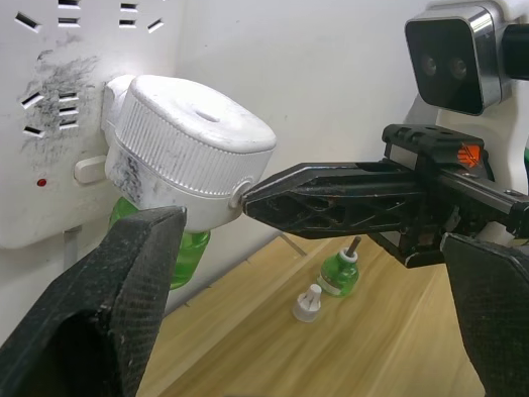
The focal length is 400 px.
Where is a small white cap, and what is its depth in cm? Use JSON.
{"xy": [308, 303], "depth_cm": 41.1}
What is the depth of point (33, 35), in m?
0.14
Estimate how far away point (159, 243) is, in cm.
8.2
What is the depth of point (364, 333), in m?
0.41
